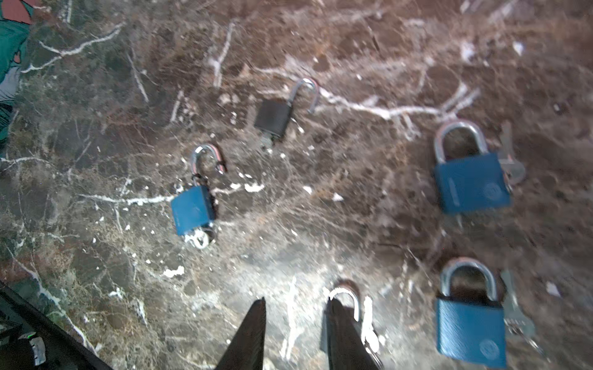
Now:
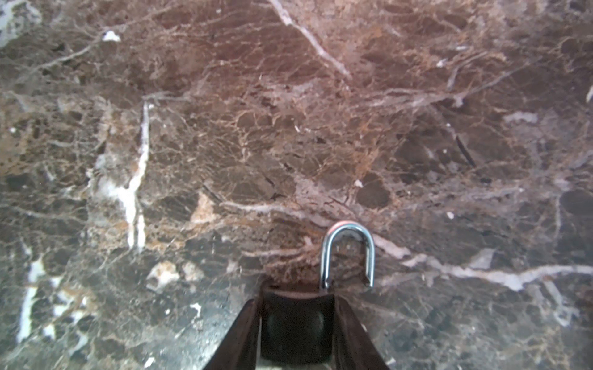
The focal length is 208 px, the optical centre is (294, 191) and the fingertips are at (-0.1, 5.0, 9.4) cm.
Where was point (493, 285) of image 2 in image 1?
[373, 115]
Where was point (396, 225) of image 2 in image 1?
[329, 81]
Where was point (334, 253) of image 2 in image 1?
[296, 93]
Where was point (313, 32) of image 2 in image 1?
out of view
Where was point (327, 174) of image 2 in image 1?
[301, 55]
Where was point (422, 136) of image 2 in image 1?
[354, 35]
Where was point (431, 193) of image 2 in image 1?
[351, 65]
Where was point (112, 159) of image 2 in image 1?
[214, 48]
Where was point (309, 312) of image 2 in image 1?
[278, 110]
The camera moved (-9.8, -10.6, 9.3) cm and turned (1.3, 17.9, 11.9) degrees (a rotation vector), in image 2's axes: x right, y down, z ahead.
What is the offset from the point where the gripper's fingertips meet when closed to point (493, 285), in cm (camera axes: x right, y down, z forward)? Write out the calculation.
In image 1: (373, 115)
Lens distortion: small
With the camera's turn undone = (373, 115) rotated by (-1.3, -17.9, -11.9) degrees = (289, 117)
Shift in x = 289 − 493 = -204 px
Pixels from centre = 289 − 294 = -5 px
Depth = (focal length × move right − pixels from centre × move ahead) ÷ shift = (208 × (-9.8) − (-5) × 9.3) ÷ (-204) = (-2038.4 − (-46.5)) ÷ (-204) = -1991.9 ÷ (-204) = 9.8 cm
Right of the camera ≈ 9.4 cm
Down from the camera ≈ 4.1 cm
From the fingertips = (right, down, depth) − fingertips = (9.4, 4.1, 9.8) − (-0.1, 5.0, 9.4) = (9.5, -0.9, 0.4) cm
Is that point where the fingertips would close? no
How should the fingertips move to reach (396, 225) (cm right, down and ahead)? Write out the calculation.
In image 1: (329, 81)
Lens distortion: small
With the camera's turn undone = (329, 81) rotated by (-1.3, -17.9, -11.9) degrees = (241, 87)
Shift in x = 241 − 396 = -155 px
Pixels from centre = 241 − 294 = -53 px
Depth = (focal length × move right − pixels from centre × move ahead) ÷ shift = (208 × (-9.8) − (-53) × 9.3) ÷ (-155) = (-2038.4 − (-492.9)) ÷ (-155) = -1545.5 ÷ (-155) = 10.0 cm
Right of the camera = (x − centre x) × depth ÷ focal length = (396 − 294) × 10.0 ÷ 208 = 4.9 cm
Down from the camera = (y − centre y) × depth ÷ focal length = (225 − 191) × 10.0 ÷ 208 = 1.6 cm
From the fingertips = (right, down, depth) − fingertips = (4.9, 1.6, 10.0) − (-0.1, 5.0, 9.4) = (5.0, -3.4, 0.6) cm
Is that point where the fingertips would close? no
